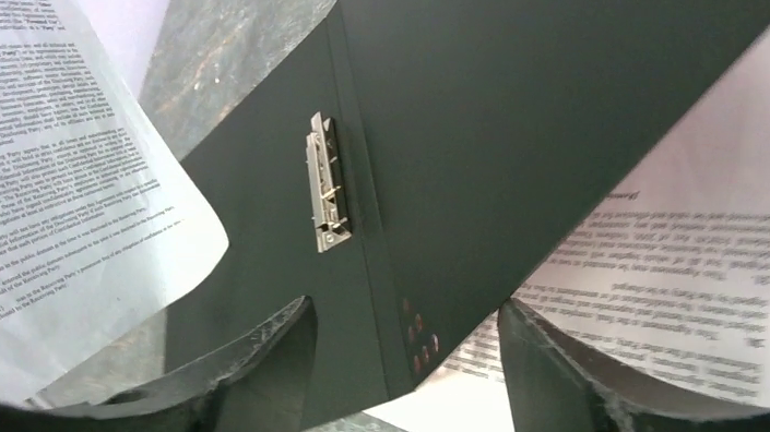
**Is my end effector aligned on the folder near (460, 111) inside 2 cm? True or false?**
false

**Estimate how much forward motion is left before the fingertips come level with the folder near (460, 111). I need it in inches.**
5.8 in

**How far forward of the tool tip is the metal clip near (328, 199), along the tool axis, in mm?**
140 mm

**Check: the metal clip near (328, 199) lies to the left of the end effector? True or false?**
true

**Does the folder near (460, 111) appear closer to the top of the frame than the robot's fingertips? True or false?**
true

